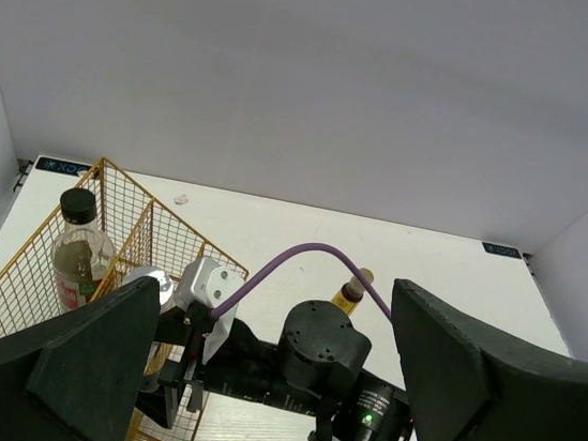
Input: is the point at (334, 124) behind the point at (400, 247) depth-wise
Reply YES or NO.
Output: NO
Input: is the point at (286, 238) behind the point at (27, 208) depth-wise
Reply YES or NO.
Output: YES
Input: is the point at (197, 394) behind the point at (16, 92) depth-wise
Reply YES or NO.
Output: NO
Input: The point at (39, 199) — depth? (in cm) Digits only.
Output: 71.6
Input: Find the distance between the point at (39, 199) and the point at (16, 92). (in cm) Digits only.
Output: 17.7
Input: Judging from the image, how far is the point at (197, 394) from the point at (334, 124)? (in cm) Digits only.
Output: 53.9
